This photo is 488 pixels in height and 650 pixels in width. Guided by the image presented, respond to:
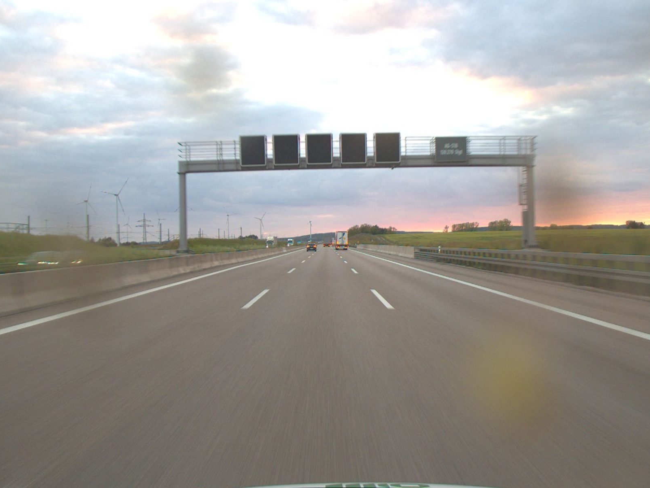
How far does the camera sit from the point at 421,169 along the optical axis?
36565mm

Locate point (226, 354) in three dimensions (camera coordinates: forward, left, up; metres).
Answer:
(9.73, 1.44, -1.55)

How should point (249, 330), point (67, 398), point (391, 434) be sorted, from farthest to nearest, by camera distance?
point (249, 330) → point (67, 398) → point (391, 434)

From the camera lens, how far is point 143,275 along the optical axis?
24.8 meters

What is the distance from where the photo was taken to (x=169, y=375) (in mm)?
8187

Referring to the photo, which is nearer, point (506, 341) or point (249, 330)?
point (506, 341)

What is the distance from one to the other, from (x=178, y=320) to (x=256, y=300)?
5357mm

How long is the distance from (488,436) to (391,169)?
103 ft

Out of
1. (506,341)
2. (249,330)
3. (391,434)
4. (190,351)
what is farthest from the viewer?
(249,330)

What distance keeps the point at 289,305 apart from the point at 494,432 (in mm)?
12384

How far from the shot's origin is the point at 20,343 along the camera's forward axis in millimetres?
11061

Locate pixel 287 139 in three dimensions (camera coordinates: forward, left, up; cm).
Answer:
(3612, 203, 546)

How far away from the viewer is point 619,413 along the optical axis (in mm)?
6262

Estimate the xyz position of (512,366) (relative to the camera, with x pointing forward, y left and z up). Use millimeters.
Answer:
(8771, -2528, -1569)

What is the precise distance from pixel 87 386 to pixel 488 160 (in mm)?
31835

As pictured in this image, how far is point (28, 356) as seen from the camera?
968cm

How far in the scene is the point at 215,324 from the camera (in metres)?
13.5

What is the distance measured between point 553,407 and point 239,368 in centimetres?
399

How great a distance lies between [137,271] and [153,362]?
15681 millimetres

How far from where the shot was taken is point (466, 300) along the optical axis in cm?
1929

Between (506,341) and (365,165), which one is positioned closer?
(506,341)

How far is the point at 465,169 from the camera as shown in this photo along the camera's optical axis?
36567 millimetres

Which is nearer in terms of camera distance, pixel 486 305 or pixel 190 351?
pixel 190 351
